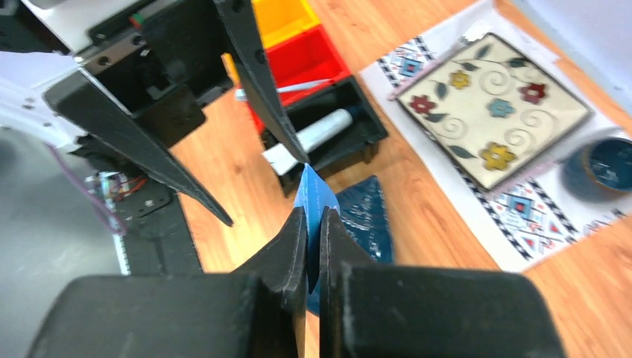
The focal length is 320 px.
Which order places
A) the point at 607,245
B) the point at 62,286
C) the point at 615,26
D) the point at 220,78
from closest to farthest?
the point at 220,78 → the point at 607,245 → the point at 615,26 → the point at 62,286

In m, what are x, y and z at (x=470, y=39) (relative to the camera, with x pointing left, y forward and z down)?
(-0.276, 0.555, -0.240)

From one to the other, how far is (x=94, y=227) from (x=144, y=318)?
0.659m

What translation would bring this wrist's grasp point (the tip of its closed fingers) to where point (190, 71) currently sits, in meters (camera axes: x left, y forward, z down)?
(0.070, 0.049, -0.083)

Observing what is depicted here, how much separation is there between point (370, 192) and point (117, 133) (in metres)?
0.373

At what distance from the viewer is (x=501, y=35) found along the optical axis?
0.552 metres

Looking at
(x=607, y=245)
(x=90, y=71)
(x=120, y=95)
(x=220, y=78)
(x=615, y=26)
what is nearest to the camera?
(x=90, y=71)

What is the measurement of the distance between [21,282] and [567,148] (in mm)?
930

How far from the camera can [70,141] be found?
1.447 ft

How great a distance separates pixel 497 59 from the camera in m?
0.536

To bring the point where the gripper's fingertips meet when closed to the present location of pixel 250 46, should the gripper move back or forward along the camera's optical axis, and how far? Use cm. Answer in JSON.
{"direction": "forward", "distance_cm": 4.1}

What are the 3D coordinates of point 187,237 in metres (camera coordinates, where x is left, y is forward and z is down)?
(0.211, 0.536, 0.101)

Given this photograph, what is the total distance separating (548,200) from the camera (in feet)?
1.525

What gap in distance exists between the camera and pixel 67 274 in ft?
1.798

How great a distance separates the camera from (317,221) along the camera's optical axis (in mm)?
120

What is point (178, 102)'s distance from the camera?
0.208 metres

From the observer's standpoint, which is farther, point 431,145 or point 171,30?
point 431,145

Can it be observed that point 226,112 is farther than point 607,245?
Yes

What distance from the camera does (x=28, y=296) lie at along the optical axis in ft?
1.793

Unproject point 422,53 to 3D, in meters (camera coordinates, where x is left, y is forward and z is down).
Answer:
(-0.197, 0.570, -0.222)

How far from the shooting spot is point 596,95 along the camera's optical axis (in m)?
0.508

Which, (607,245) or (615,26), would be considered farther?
(615,26)

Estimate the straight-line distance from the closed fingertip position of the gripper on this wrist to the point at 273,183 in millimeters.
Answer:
402

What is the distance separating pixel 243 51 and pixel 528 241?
467 millimetres

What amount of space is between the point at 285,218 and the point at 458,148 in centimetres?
29.5

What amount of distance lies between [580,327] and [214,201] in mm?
492

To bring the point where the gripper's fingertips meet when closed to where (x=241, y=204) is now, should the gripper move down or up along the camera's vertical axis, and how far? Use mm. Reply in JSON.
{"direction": "down", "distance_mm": 29}
